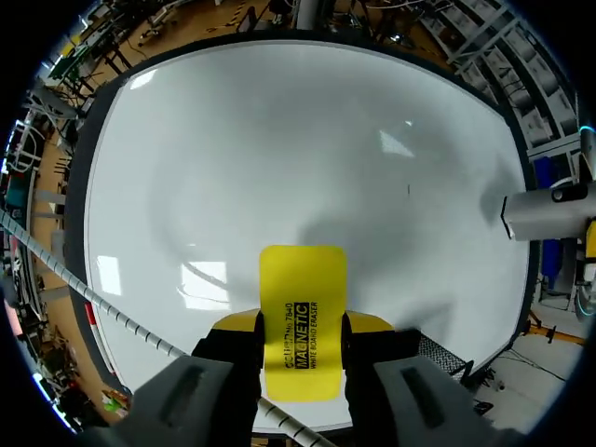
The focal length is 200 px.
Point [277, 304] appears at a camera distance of 10 cm.
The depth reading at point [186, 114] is 18 cm.
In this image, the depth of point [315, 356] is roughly 9 cm.
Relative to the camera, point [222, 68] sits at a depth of 18 cm.
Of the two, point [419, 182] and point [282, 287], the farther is point [419, 182].
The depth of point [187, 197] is 17 cm.
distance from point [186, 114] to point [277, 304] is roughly 23 cm
